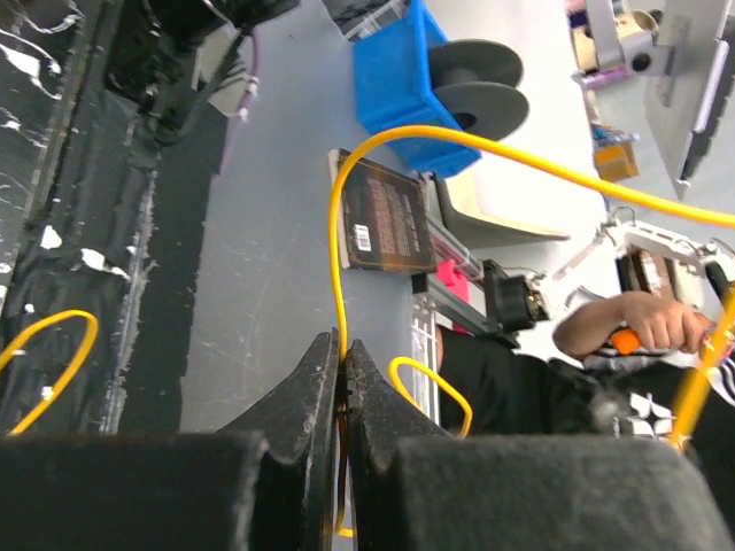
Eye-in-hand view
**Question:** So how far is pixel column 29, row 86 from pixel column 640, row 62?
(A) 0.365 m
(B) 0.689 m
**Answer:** B

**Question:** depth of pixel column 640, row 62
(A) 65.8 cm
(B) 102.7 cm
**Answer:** A

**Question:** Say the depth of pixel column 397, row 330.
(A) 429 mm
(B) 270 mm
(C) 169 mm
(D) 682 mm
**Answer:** D

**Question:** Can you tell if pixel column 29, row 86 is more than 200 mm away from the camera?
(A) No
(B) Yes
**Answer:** B

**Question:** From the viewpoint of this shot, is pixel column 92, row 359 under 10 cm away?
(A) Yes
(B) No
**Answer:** B

